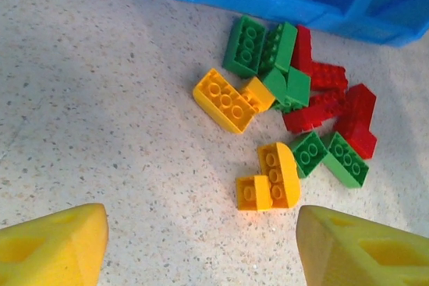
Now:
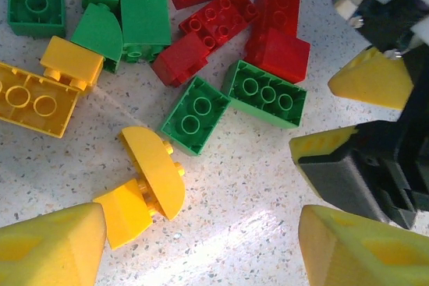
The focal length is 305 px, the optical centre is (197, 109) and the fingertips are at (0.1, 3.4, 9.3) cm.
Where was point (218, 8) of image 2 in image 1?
[330, 97]
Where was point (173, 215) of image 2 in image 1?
[291, 206]
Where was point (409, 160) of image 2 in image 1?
out of view
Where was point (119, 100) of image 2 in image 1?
[262, 127]
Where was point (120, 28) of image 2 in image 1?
[286, 86]
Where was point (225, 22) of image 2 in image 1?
[332, 106]
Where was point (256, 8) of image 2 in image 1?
[348, 106]
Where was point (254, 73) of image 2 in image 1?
[342, 144]
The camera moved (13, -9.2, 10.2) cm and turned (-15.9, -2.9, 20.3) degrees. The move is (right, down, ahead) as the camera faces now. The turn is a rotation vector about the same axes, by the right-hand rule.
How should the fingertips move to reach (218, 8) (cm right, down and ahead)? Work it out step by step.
In image 1: (330, 97)
Lens distortion: small
With the camera's turn undone = (330, 97) rotated by (15.9, 2.9, -20.3) degrees = (330, -45)
Parallax in x = 330 - 218 = 112 px
Pixels from centre = 330 - 197 = 133 px
Depth = (focal length × move right - pixels from centre × move ahead) / parallax = (305 × 13 - 133 × 10.2) / 112 = (3965 - 1356.6) / 112 = 2608.4 / 112 = 23.3 cm
Right of the camera = (x - centre x) × depth / focal length = (218 - 197) × 23.3 / 305 = 1.6 cm
Down from the camera = (y - centre y) × depth / focal length = (8 - 109) × 23.3 / 305 = -7.7 cm
Offset = (right, down, depth) - fingertips = (1.6, -7.7, 23.3) - (0.1, 3.4, 9.3) = (1.5, -11.1, 14.0) cm
Is that point where the fingertips would close? no
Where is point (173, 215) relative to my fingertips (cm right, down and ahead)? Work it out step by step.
In image 1: (291, 206)
Lens distortion: small
With the camera's turn undone = (291, 206) rotated by (15.9, 2.9, -20.3) degrees = (318, 81)
Parallax in x = 318 - 173 = 145 px
Pixels from centre = 318 - 197 = 121 px
Depth = (focal length × move right - pixels from centre × move ahead) / parallax = (305 × 13 - 121 × 10.2) / 145 = (3965 - 1234.2) / 145 = 2730.8 / 145 = 18.8 cm
Right of the camera = (x - centre x) × depth / focal length = (173 - 197) × 18.8 / 305 = -1.5 cm
Down from the camera = (y - centre y) × depth / focal length = (215 - 109) × 18.8 / 305 = 6.5 cm
Offset = (right, down, depth) - fingertips = (-1.5, 6.5, 18.8) - (0.1, 3.4, 9.3) = (-1.6, 3.1, 9.5) cm
Is that point where the fingertips would close? no
